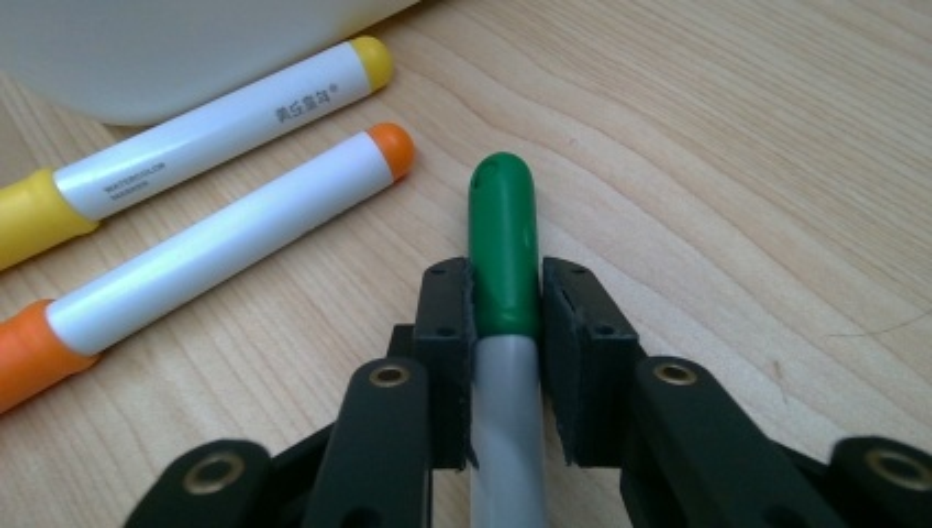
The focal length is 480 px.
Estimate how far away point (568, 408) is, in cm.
7.5
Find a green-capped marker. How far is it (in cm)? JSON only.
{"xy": [504, 236], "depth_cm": 9.3}
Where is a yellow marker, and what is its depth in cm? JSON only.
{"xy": [198, 119], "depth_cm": 12.2}
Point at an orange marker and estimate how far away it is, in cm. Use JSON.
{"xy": [220, 249], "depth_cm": 10.7}
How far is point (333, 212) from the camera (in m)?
0.12
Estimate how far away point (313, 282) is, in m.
0.12
